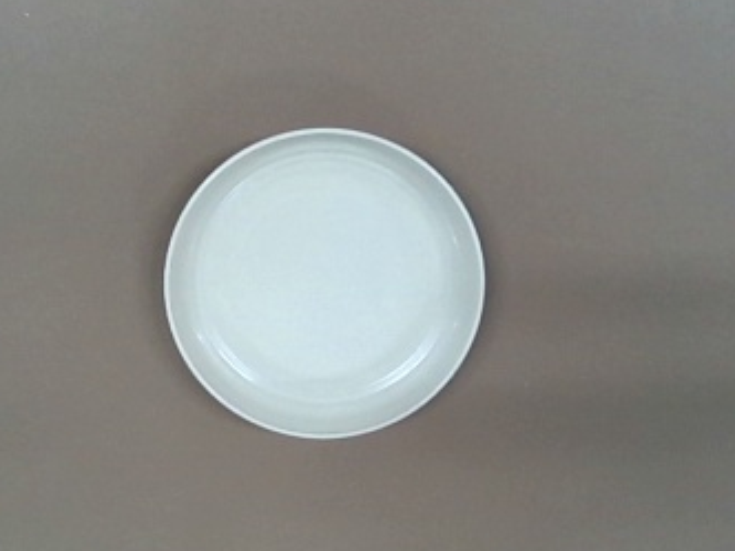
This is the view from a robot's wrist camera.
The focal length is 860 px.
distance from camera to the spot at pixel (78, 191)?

531 mm

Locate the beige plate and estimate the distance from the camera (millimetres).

(324, 284), 551 mm

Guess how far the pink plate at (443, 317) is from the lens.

not in the image

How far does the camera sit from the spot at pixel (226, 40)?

517 mm

